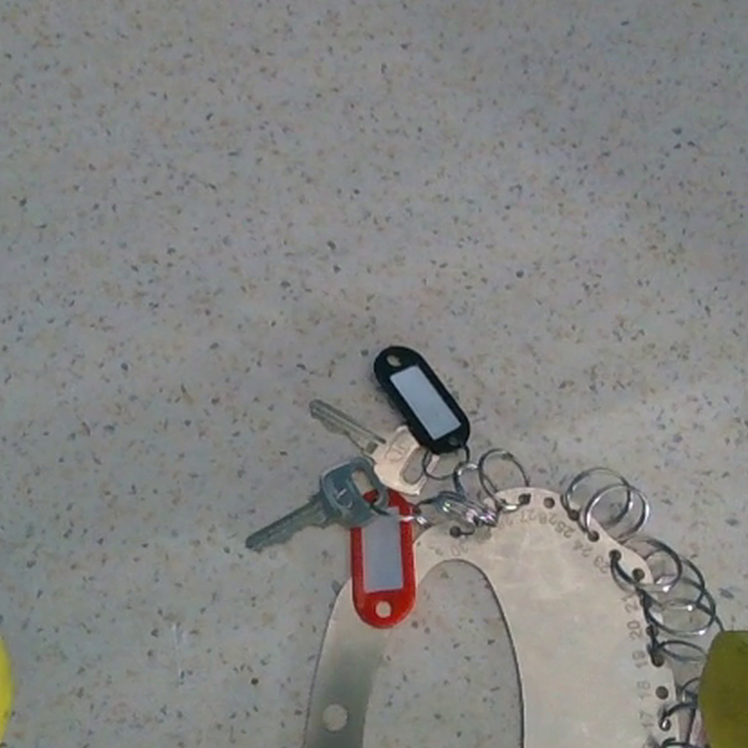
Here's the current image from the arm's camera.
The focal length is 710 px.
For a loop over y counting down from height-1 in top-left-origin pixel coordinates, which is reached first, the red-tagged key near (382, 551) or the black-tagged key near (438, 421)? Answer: the red-tagged key
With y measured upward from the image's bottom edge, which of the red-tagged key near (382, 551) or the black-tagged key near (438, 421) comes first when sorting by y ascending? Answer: the red-tagged key
